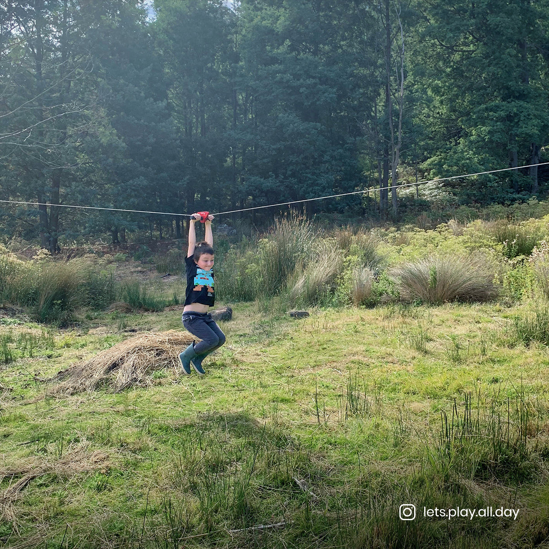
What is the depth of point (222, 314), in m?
7.945
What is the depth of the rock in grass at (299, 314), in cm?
771.1
